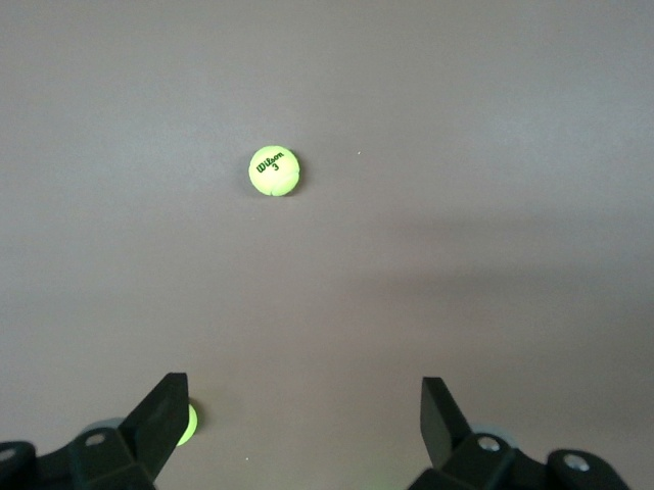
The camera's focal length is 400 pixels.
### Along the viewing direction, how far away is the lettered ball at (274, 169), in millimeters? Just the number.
518

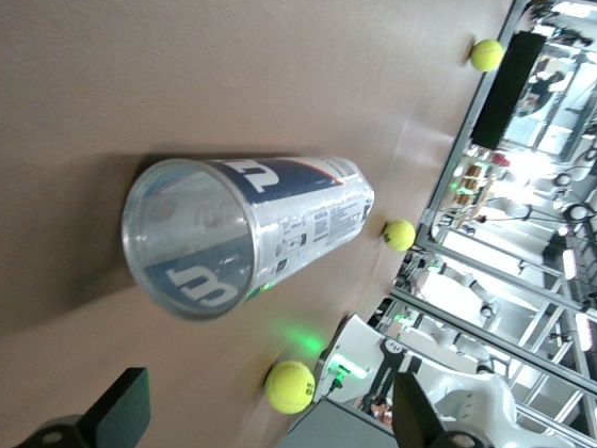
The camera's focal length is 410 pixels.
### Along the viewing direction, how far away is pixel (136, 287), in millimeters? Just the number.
228

